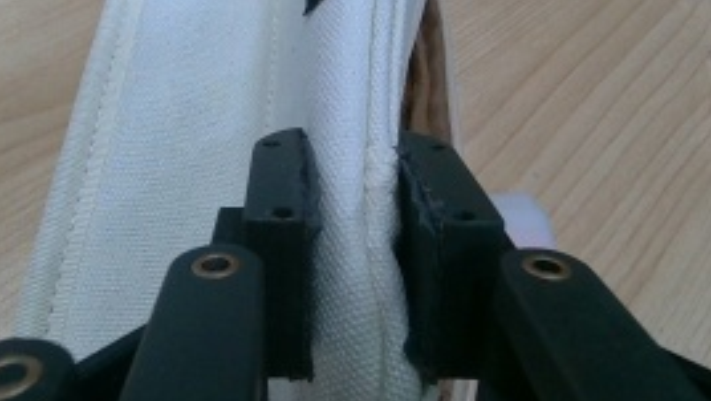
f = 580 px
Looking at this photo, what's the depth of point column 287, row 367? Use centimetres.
8.6 centimetres
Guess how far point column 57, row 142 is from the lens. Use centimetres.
16.5 centimetres
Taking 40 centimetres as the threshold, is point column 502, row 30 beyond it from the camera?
no
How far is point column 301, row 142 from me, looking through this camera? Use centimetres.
10.9 centimetres
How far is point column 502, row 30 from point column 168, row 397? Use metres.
0.213 metres
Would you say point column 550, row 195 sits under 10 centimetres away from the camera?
no
